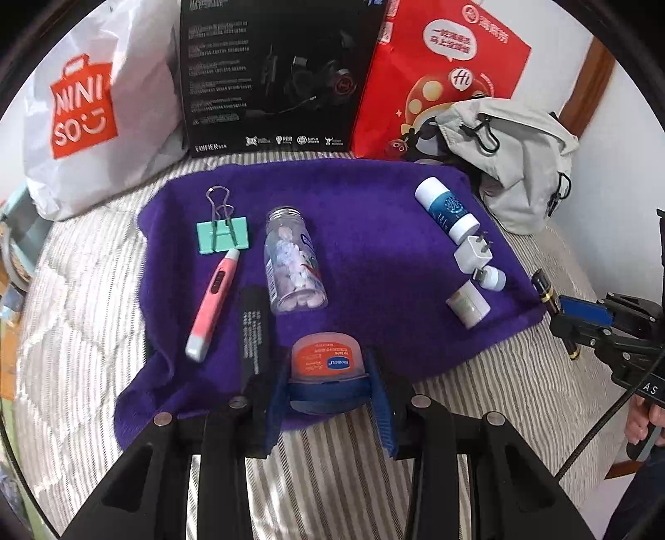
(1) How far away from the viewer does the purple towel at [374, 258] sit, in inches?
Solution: 8.7 in.
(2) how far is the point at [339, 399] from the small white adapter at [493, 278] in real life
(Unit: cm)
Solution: 20.0 cm.
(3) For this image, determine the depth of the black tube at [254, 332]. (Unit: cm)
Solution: 16.0 cm.
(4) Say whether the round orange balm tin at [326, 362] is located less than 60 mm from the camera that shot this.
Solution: No.
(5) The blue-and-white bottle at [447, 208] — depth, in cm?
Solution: 23.7 cm.
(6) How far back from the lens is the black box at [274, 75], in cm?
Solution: 20.0 cm.
